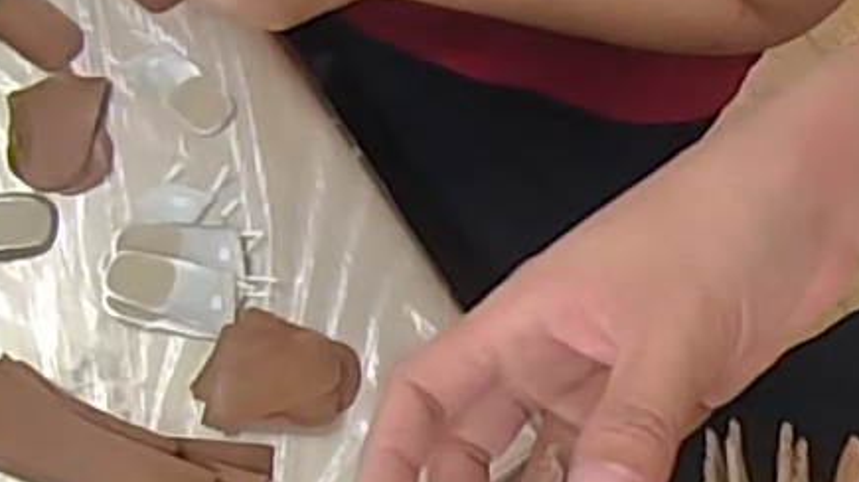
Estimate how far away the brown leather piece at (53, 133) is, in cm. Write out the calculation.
Endpoints: (64, 72), (64, 195)
Actual size ≈ 7.1 cm
Size in the image = 195 - 72 = 123 px
Focal length ≈ 1110 px
Distance from the camera = focal length · actual size / size in the image = 1110 · 7.1 / 123 = 64.1 cm
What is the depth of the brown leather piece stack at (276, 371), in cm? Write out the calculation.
Endpoints: (194, 381), (361, 381)
Actual size ≈ 8.8 cm
Size in the image = 361 - 194 = 167 px
Distance from the camera = focal length · actual size / size in the image = 1110 · 8.8 / 167 = 58.5 cm
